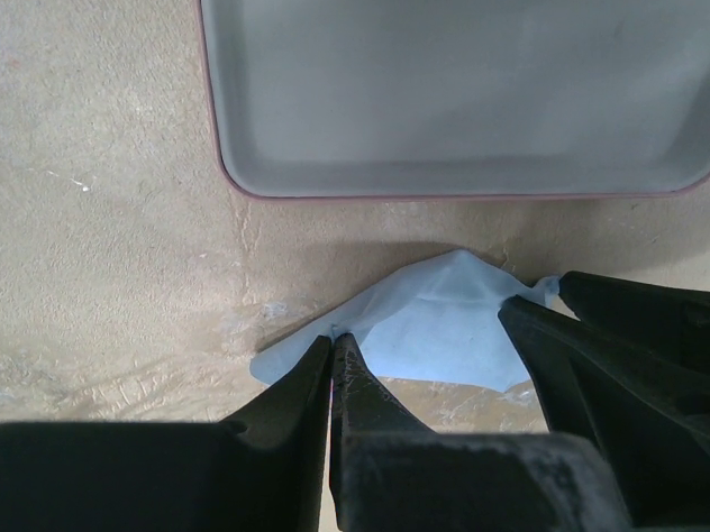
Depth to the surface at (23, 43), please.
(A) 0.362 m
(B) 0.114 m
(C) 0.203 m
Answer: B
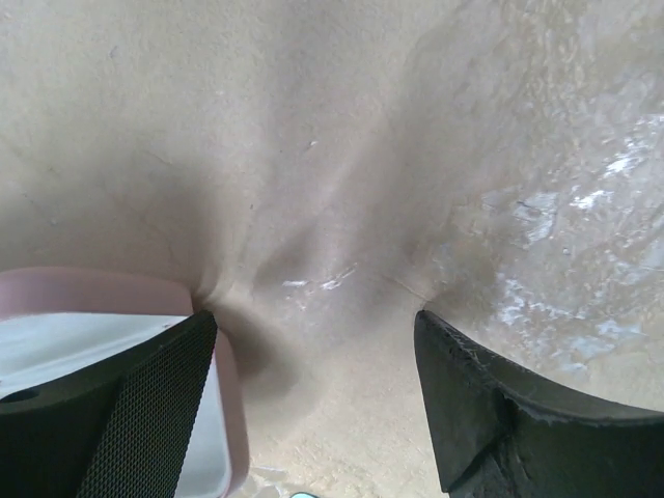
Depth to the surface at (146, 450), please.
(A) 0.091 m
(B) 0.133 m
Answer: A
